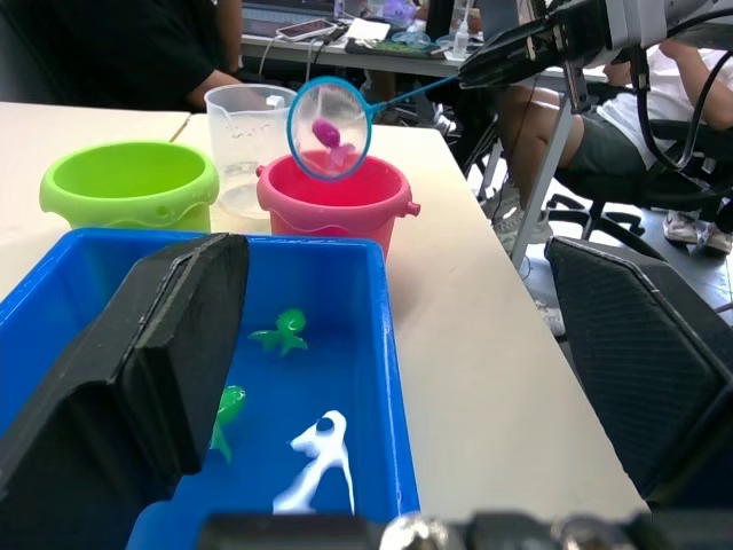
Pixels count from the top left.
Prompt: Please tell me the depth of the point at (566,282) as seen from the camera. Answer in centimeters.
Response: Estimated at 9.0 cm.

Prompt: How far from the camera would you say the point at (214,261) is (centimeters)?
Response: Roughly 7.4 cm.

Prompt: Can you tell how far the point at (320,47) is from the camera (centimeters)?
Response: Looks like 110.9 cm.

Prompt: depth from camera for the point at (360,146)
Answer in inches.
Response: It's about 13.0 in away.

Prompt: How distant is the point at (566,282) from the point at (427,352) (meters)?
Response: Around 0.228 m.

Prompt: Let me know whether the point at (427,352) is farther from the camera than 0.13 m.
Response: Yes

